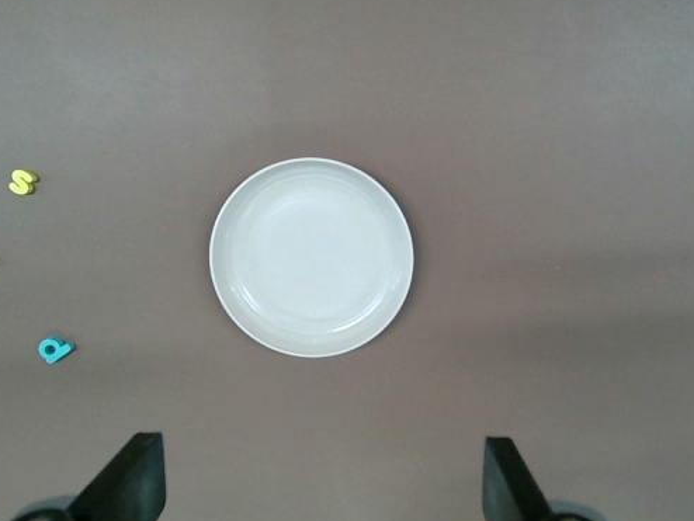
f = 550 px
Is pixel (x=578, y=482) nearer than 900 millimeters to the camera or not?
yes
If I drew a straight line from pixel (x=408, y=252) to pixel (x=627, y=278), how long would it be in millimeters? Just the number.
229
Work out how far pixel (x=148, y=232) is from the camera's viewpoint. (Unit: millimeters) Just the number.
557
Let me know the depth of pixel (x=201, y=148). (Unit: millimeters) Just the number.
537
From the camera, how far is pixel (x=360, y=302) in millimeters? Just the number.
556
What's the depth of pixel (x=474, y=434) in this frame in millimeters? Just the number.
586
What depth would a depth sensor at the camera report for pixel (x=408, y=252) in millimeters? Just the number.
528
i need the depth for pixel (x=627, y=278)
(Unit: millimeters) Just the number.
544
